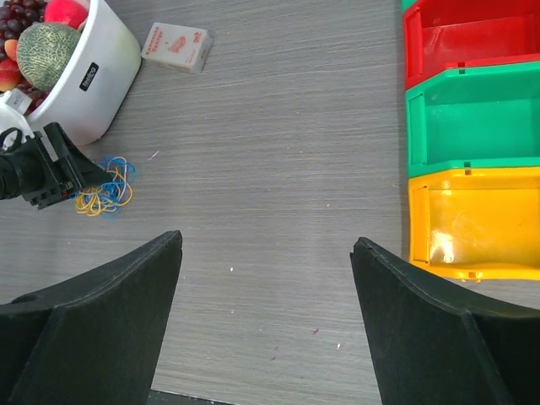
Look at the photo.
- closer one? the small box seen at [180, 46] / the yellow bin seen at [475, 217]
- The yellow bin.
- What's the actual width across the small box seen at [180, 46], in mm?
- 72 millimeters.
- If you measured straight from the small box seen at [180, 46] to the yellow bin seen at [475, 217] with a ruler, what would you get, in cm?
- 52.1 centimeters.
